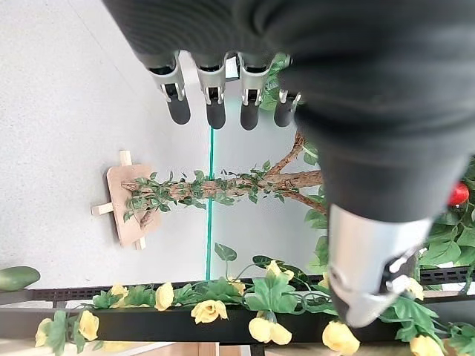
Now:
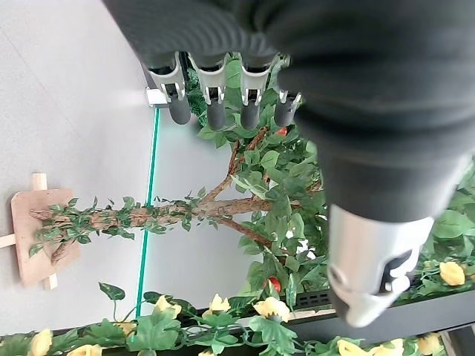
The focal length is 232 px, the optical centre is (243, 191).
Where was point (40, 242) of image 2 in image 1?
[131, 209]
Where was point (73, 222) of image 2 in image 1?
[155, 193]
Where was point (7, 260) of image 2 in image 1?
[108, 224]
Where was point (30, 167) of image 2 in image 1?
[117, 146]
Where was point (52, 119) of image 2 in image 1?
[129, 101]
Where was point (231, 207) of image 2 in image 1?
[299, 180]
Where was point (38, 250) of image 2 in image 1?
[130, 216]
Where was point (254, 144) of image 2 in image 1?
hidden
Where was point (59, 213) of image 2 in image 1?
[143, 185]
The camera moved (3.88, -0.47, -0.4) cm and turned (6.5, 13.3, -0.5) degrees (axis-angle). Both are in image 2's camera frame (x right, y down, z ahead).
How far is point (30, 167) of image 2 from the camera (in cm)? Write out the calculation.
In image 1: (117, 146)
Lens distortion: small
With the camera's turn undone = (117, 146) rotated by (-6.5, -13.3, 0.5) degrees = (39, 166)
Disparity in x = 39 - 30 = 9 px, too small to triangulate
Depth ≈ 83.8 cm
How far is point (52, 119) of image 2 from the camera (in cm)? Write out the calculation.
In image 1: (129, 101)
Lens distortion: small
With the camera's turn undone = (129, 101) rotated by (-6.5, -13.3, 0.5) degrees = (60, 117)
Disparity in x = 60 - 52 = 8 px, too small to triangulate
Depth ≈ 101.5 cm
